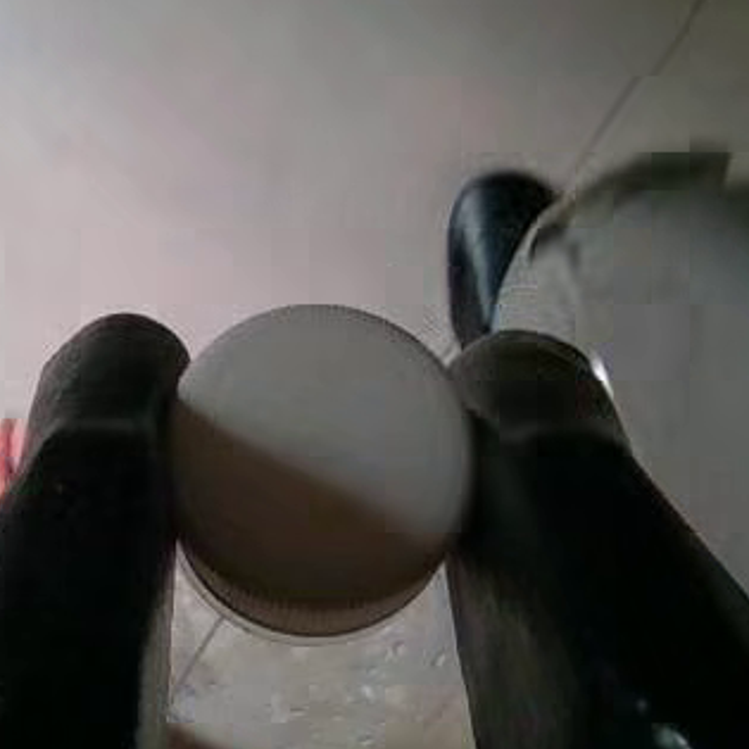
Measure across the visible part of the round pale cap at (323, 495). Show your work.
True size ≈ 2.9 cm
Edge pixels: (323, 305), (323, 636)
Size in the image = 636 - 305 = 331 px
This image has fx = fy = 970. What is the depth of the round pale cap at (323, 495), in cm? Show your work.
Distance from the camera = focal length × true size / size in the image = 970 × 2.9 / 331 = 8.5 cm
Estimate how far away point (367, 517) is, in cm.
8.0
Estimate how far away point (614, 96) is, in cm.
56.8
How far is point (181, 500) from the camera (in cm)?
8.2
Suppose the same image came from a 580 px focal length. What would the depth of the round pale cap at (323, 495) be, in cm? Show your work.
Distance from the camera = focal length × true size / size in the image = 580 × 2.9 / 331 = 5.1 cm
